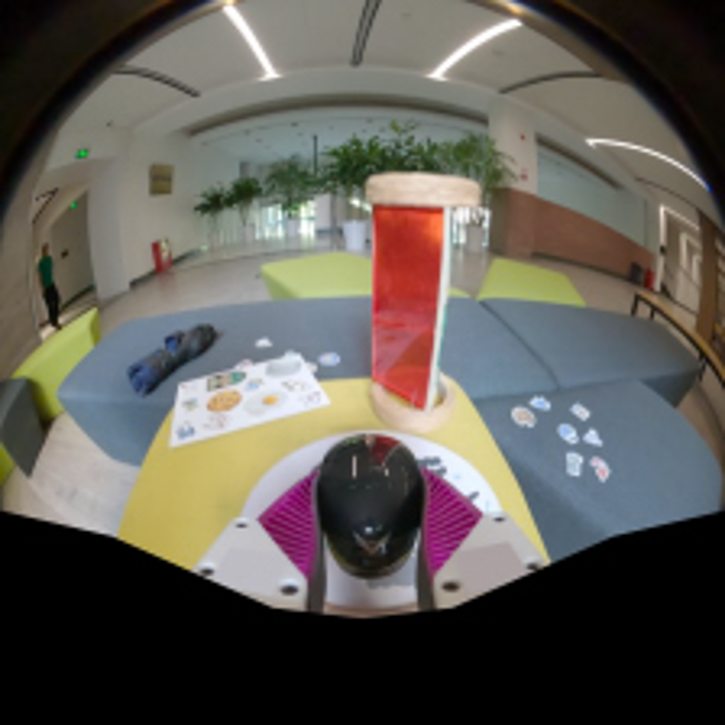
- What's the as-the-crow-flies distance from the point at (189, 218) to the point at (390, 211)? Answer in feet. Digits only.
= 21.5
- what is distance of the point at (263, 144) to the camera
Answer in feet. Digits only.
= 16.2
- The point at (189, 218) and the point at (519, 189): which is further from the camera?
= point at (189, 218)
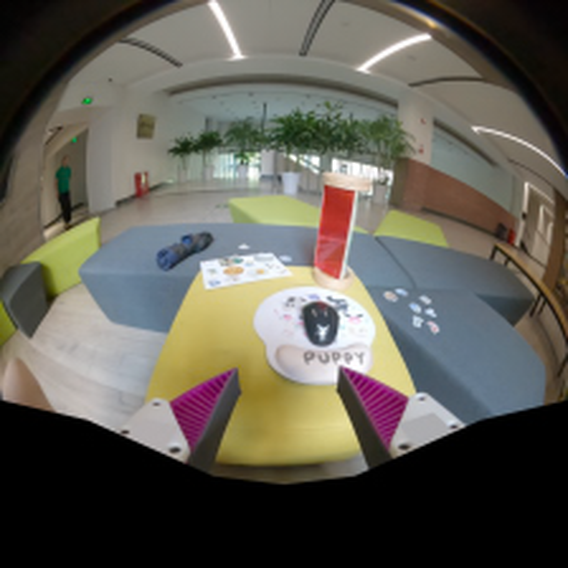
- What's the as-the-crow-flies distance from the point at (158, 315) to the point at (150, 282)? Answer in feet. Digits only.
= 0.6
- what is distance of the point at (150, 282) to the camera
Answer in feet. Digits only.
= 2.1
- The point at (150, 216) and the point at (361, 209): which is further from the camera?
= point at (361, 209)
